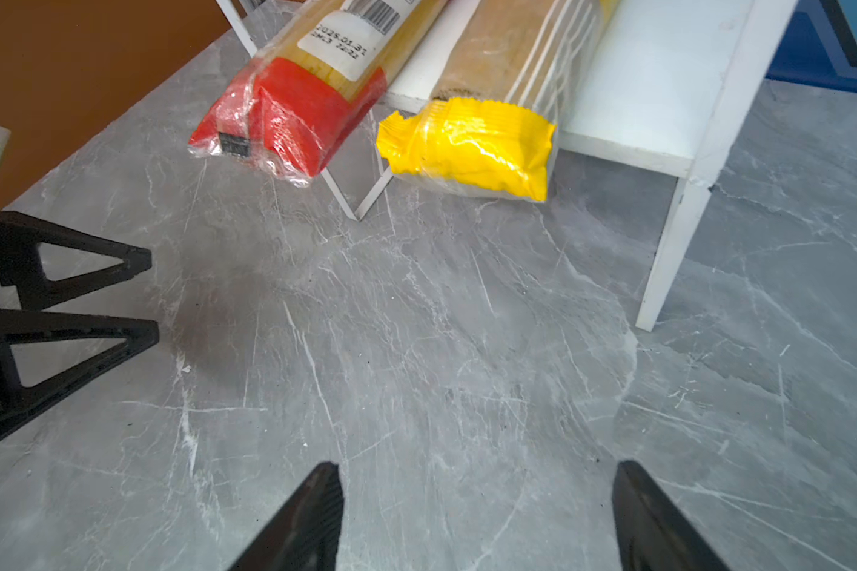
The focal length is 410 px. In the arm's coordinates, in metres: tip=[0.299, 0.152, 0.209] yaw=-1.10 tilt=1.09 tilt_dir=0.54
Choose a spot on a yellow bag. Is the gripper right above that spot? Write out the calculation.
Yellow bag: at (483, 149)
Spot straight below the gripper: (528, 536)
Gap right in the picture ≈ -0.002 m
Gap up in the picture ≈ 0.110 m
Picture right, in the arm's axes = (cos(yaw), sin(yaw)) = (cos(-1.10), sin(-1.10)) = (0.454, -0.891)
Picture up, in the arm's axes = (-sin(yaw), cos(yaw)) = (0.891, 0.454)
Move = gap right * picture right + gap up * picture up = -0.002 * (0.454, -0.891) + 0.110 * (0.891, 0.454) = (0.097, 0.052) m
New position = tip + move = (0.299, 0.152) + (0.097, 0.052) = (0.396, 0.204) m
Length of the move = sqrt(0.097^2 + 0.052^2) = 0.110 m
Lined up (within 0.02 m)? 0.110 >= 0.02, so no
